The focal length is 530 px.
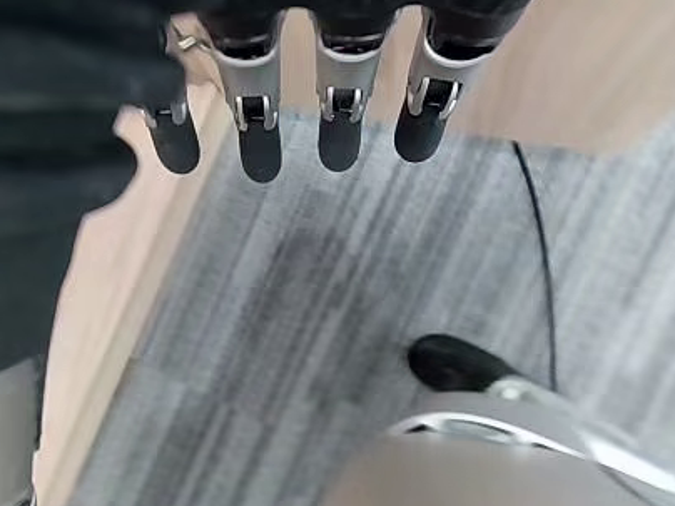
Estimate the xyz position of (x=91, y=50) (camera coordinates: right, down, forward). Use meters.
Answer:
(-0.025, -0.021, 0.052)

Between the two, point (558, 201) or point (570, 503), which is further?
point (558, 201)

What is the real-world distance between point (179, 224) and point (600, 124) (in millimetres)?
442

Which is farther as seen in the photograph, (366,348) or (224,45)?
(366,348)

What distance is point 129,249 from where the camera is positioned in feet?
1.910

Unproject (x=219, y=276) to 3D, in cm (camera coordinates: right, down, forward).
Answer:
(-14.7, 2.9, 64.4)

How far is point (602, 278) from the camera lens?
0.636 m

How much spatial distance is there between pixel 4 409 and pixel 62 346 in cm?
59.3

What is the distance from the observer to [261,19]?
0.369ft

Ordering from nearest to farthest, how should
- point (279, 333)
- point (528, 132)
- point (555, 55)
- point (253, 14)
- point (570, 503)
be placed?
point (253, 14)
point (570, 503)
point (555, 55)
point (528, 132)
point (279, 333)

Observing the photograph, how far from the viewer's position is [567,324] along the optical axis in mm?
632

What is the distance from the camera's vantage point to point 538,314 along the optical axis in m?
0.634

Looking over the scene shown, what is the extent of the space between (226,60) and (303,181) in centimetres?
52.0

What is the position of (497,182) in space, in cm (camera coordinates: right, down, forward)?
(17.5, -7.8, 64.7)

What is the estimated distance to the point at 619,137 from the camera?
0.553 meters

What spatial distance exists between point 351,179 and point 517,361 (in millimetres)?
278

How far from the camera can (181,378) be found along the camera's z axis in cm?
63.2

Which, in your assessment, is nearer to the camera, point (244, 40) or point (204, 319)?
point (244, 40)

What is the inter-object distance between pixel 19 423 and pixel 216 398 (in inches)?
23.43

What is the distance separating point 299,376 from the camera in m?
0.631

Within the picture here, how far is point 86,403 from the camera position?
1.881ft

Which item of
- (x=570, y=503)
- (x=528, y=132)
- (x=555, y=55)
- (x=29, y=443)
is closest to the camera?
(x=29, y=443)

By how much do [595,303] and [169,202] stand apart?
48.4cm
